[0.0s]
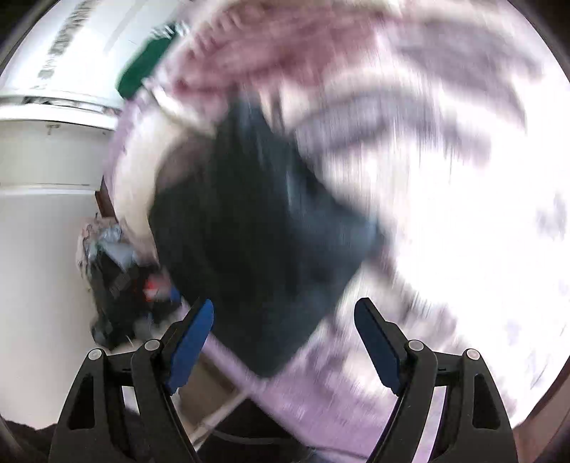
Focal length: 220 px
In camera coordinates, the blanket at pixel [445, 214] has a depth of 16.6 centimetres.
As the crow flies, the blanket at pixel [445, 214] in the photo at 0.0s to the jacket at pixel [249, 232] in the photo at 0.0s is 21.1 centimetres.
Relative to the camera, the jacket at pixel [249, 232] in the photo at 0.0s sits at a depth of 25.1 centimetres.
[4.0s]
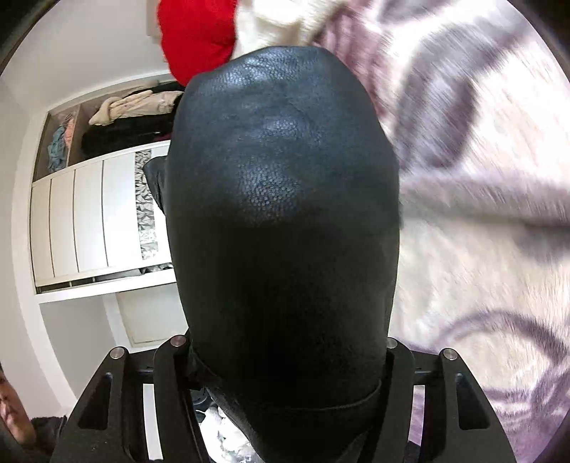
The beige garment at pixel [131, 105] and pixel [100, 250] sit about 144.8 centimetres from each other.
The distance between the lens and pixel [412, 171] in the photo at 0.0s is 17.8 centimetres.
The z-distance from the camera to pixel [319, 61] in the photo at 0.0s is 20.6 centimetres.
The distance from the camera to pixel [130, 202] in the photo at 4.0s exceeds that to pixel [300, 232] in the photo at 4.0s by 146.6 centimetres.
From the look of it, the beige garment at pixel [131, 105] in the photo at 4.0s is 146.0 centimetres from the camera.
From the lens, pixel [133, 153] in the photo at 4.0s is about 154.1 centimetres away.
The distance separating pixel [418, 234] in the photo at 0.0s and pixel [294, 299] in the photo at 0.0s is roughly 14.6 centimetres.
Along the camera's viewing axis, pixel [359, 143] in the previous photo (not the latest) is 19.8 centimetres out.
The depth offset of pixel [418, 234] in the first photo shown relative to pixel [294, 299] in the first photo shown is -5.3 centimetres.
